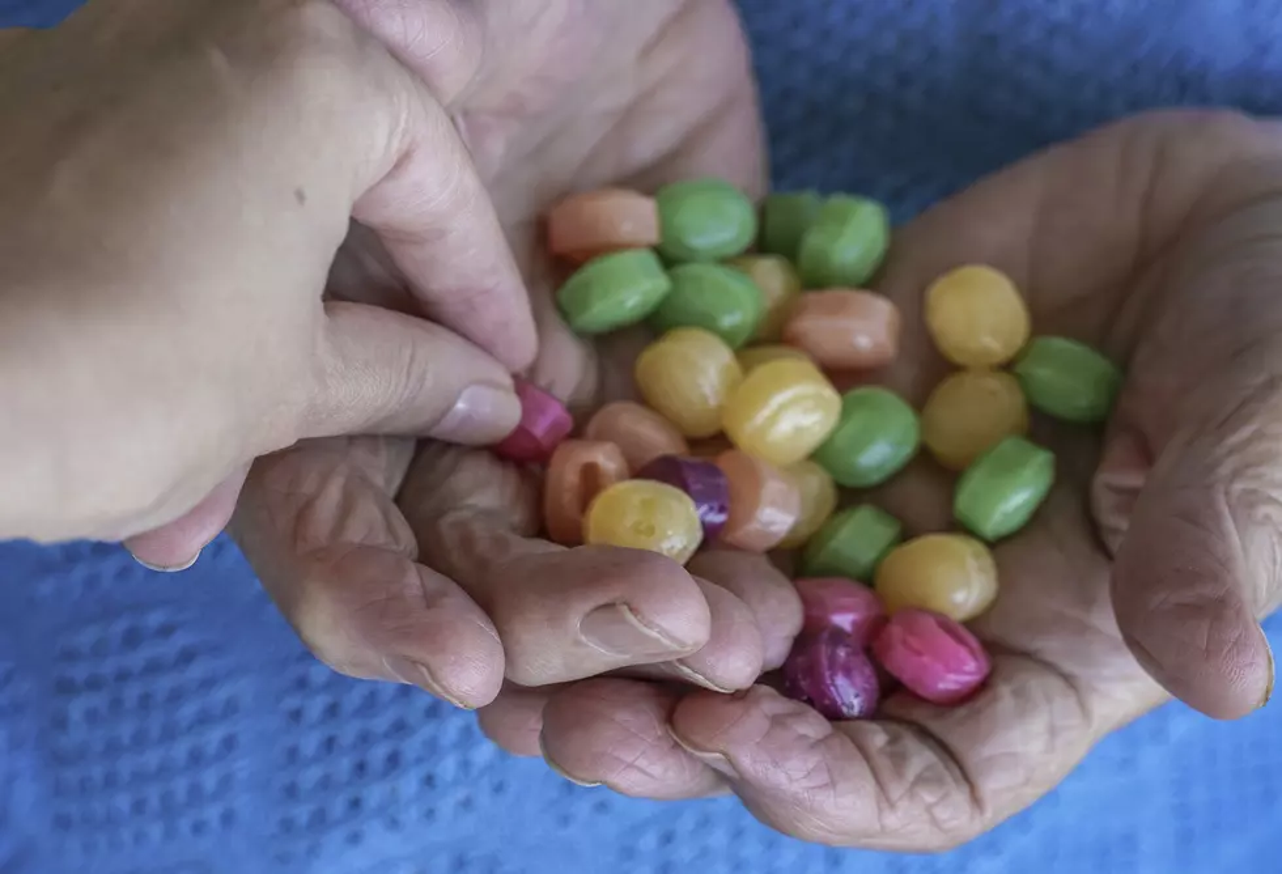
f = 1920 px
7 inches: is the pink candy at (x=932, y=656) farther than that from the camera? yes
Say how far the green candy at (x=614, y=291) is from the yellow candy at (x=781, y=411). 1.4 inches
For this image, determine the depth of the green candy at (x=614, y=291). 12.4 inches
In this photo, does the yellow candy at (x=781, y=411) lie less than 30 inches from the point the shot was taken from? yes
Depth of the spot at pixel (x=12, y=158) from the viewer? 9.1 inches
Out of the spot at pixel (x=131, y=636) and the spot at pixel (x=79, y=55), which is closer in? the spot at pixel (x=79, y=55)
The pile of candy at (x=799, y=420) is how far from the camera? 12.2 inches
